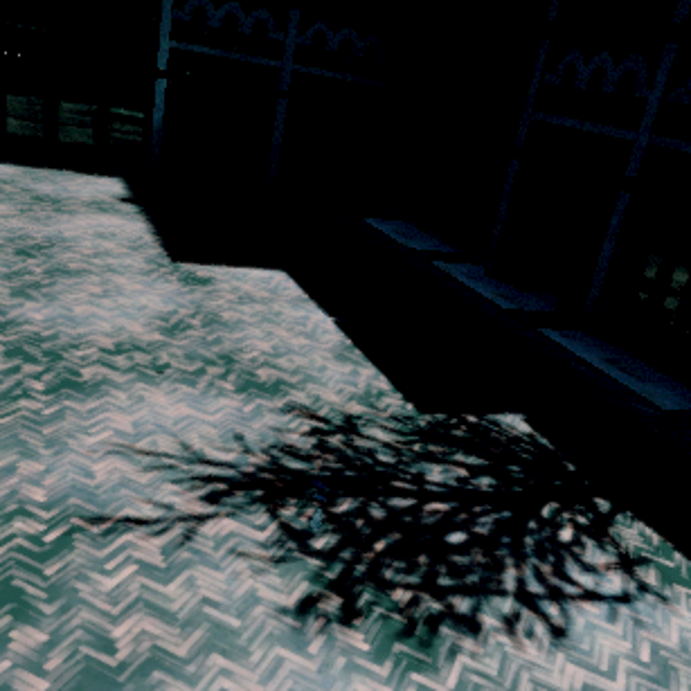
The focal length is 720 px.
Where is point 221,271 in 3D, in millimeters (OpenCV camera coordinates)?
(-2696, -1599, 15683)

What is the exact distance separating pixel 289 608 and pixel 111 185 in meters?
18.5

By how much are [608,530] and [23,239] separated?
42.0 ft

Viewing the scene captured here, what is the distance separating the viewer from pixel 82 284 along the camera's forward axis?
13289 millimetres

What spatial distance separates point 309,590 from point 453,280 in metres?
12.4

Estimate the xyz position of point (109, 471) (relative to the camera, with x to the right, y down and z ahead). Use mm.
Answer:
(-2574, 1379, 7843)

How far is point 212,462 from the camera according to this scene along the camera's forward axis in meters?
8.38

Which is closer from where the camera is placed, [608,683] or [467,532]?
[608,683]

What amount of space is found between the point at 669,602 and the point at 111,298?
9.96 metres

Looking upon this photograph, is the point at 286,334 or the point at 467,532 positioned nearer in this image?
the point at 467,532

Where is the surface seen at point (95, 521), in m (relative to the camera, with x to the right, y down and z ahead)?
(-2.44, 1.72, 7.02)

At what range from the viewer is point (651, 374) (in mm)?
13827

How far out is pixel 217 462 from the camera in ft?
27.6

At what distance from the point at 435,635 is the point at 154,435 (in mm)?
4180

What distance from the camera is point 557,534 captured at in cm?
824

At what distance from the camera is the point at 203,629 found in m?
5.95

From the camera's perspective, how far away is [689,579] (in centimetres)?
786

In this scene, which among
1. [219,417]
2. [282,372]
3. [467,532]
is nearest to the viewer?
[467,532]

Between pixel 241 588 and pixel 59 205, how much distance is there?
1483 cm

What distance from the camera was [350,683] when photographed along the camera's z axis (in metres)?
5.69

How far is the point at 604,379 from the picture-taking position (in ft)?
43.0

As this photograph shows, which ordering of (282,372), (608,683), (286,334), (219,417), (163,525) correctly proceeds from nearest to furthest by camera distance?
(608,683) → (163,525) → (219,417) → (282,372) → (286,334)
